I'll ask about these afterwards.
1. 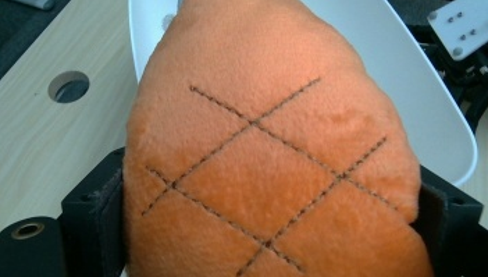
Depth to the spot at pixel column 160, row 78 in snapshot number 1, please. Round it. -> Around 7cm.
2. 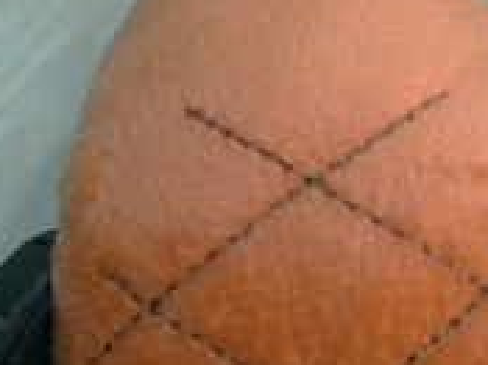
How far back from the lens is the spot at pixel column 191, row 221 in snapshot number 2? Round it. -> About 6cm.
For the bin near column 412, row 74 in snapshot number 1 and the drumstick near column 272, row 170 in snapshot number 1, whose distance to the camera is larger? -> It's the bin.
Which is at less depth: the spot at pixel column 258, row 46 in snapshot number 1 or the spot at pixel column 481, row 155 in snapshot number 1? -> The spot at pixel column 258, row 46 in snapshot number 1 is closer to the camera.
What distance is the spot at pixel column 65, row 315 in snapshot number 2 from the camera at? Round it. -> The spot at pixel column 65, row 315 in snapshot number 2 sits about 7cm away.
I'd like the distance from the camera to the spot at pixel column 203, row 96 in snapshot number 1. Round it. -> 6cm, roughly.
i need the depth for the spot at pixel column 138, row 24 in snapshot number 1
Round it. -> Estimated at 22cm.
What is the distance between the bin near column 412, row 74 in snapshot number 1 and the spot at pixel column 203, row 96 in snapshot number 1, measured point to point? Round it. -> Approximately 21cm.
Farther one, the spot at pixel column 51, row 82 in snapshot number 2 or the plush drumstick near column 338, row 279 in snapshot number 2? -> The spot at pixel column 51, row 82 in snapshot number 2 is more distant.
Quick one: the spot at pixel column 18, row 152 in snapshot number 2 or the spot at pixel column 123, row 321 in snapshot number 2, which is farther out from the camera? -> the spot at pixel column 18, row 152 in snapshot number 2
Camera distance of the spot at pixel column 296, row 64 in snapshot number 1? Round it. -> Around 7cm.
